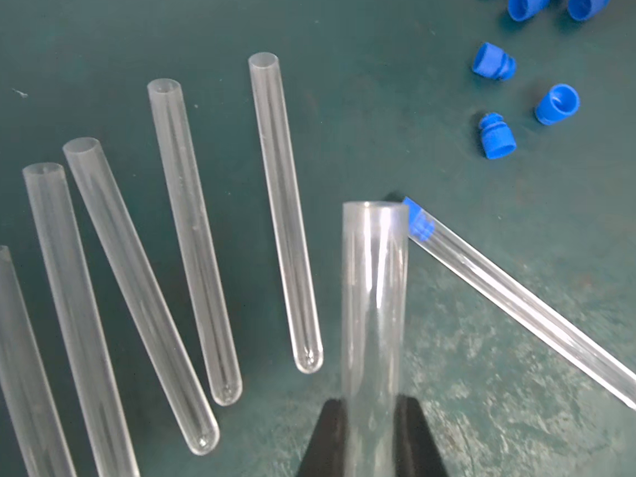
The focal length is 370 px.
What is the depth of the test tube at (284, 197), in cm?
17.9
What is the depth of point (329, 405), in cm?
8.3
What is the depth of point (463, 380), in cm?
18.6
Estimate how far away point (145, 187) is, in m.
0.185
